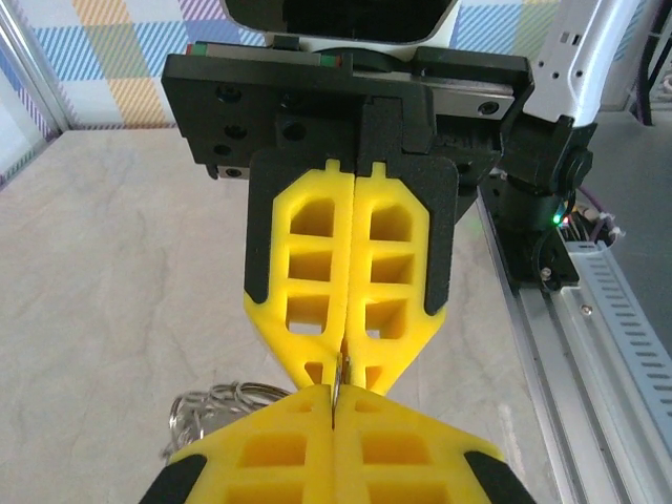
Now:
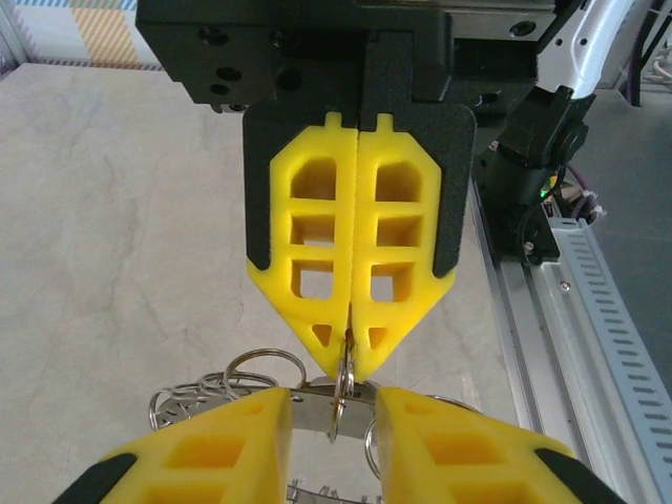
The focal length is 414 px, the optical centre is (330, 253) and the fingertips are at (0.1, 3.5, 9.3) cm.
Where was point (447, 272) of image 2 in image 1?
[438, 309]
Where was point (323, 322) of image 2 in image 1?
[316, 360]
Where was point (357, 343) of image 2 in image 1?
[352, 381]
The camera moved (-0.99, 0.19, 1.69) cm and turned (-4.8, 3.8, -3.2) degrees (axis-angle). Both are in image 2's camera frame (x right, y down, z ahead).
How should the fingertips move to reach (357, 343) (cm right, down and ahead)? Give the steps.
Same point in image 1: (352, 381)
Lens distortion: small
Corrected for the turn = (352, 381) rotated by (4.8, -3.8, 3.2) degrees = (318, 344)
Shift in x = 318 - 357 = -39 px
Pixels from centre = 318 - 330 = -12 px
Depth = (focal length × move right - pixels from centre × move ahead) / shift = (414 × (-0.99) - (-12) × 1.69) / (-39) = (-409.86 - (-20.28)) / (-39) = -389.58 / (-39) = 10.0 cm
Right of the camera = (x - centre x) × depth / focal length = (357 - 330) × 10.0 / 414 = 0.7 cm
Down from the camera = (y - centre y) × depth / focal length = (343 - 253) × 10.0 / 414 = 2.2 cm
Offset = (right, down, depth) - fingertips = (0.7, 2.2, 10.0) - (0.1, 3.5, 9.3) = (0.6, -1.3, 0.7) cm
Between the fingers? maybe
